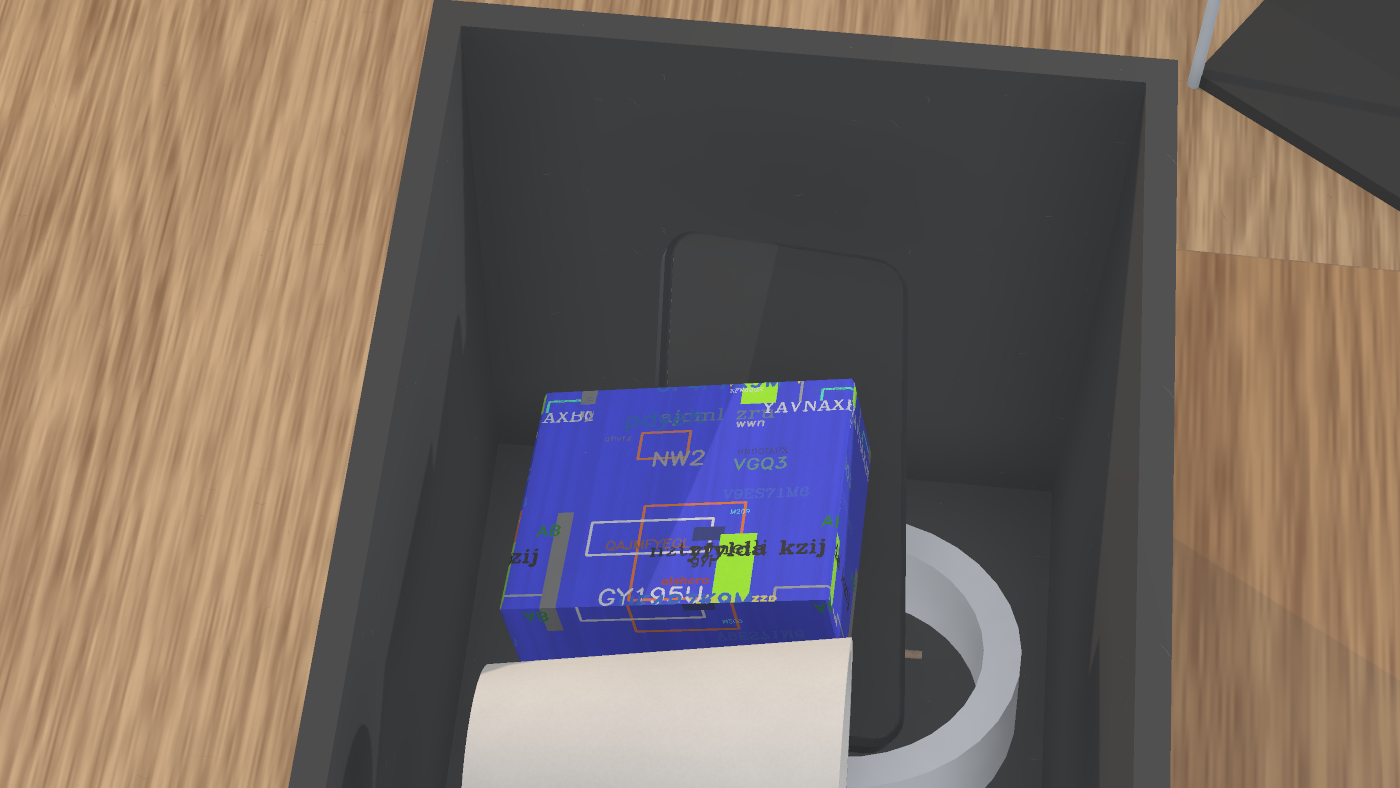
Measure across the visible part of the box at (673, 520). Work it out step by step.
Physical size ≈ 9.0 cm
Edge pixels: (517, 528), (864, 511)
Size in the image = sqrt((864 - 517)^2 + (528 - 511)^2) = 347 px
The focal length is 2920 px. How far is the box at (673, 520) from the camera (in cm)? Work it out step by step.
Depth = focal length * physical size / size in the image = 2920 * 9.0 / 347 = 75.7 cm
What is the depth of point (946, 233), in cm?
84.1
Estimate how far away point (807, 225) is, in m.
0.845
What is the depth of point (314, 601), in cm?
188.1
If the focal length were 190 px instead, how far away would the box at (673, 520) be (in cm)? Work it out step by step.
Depth = focal length * physical size / size in the image = 190 * 9.0 / 347 = 4.9 cm
